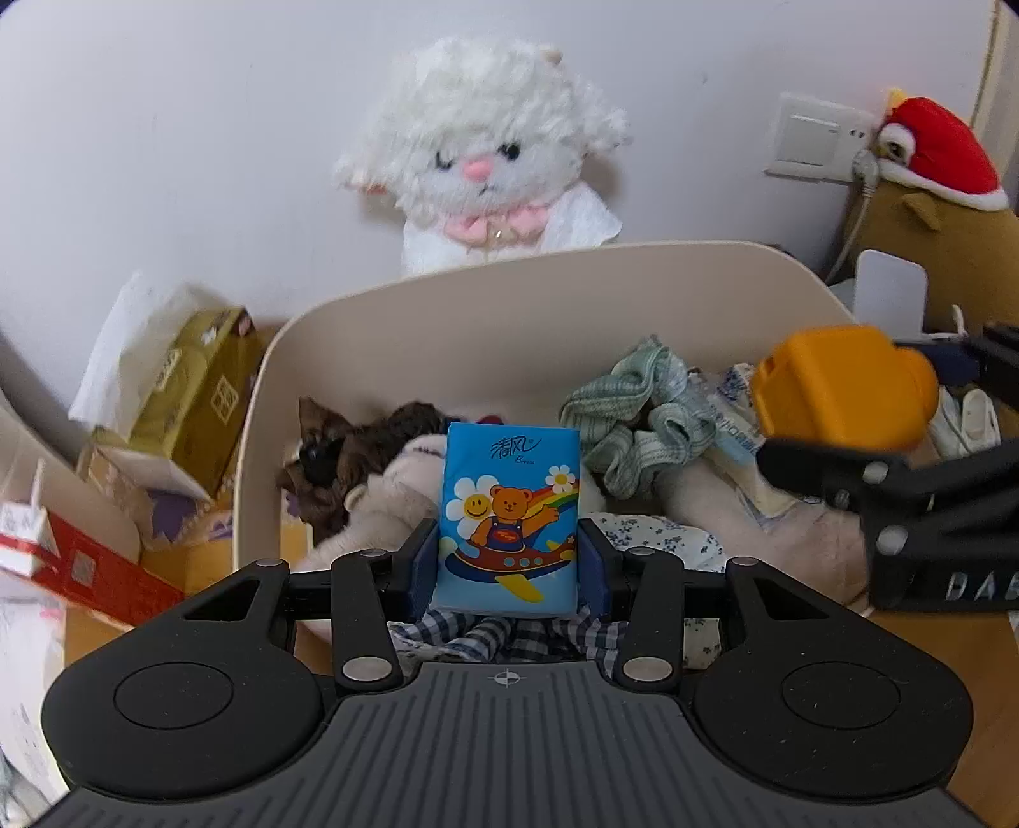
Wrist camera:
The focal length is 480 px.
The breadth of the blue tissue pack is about 4.2cm.
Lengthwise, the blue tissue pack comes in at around 6.1cm.
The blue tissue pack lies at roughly 14.4cm from the camera.
